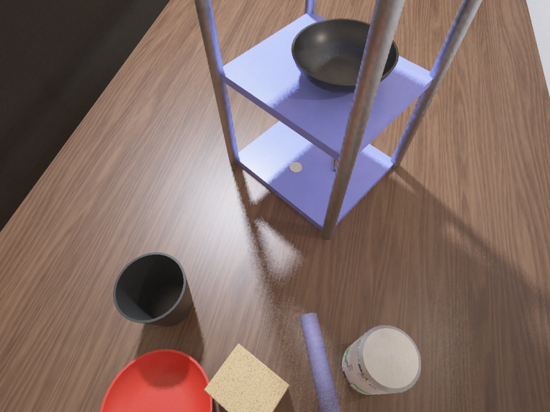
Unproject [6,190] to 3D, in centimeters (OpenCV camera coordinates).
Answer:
(-51.0, -2.9, 64.2)

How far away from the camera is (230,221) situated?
57.5 cm

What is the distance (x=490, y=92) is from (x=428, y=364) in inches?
23.46

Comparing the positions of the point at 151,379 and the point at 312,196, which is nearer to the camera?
the point at 151,379

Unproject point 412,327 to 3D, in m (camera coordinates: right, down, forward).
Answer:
(0.198, 0.176, 0.483)

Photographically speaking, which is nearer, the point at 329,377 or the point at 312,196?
the point at 329,377

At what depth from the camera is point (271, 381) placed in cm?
37.2

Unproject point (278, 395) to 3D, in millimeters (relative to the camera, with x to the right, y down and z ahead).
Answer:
(4, 205, 366)

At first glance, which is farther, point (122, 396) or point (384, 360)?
point (122, 396)

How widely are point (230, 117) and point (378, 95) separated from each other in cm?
22.9

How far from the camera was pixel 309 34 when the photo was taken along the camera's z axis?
17.88 inches

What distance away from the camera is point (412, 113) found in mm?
512

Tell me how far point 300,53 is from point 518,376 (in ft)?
1.720

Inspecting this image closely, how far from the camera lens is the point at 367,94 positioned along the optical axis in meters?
0.289

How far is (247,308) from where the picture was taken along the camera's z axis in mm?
501

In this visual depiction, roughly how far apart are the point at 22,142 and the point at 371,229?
26.66 inches

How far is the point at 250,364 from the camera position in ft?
1.251

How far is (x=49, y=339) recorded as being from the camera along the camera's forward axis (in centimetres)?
48.5

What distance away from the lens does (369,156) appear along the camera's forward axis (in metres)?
0.624

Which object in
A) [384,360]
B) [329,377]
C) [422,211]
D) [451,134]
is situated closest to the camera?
[384,360]

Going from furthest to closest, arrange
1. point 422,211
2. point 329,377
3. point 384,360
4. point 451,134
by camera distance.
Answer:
point 451,134, point 422,211, point 329,377, point 384,360

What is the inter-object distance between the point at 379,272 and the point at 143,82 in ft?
2.108

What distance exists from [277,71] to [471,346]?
1.543 feet
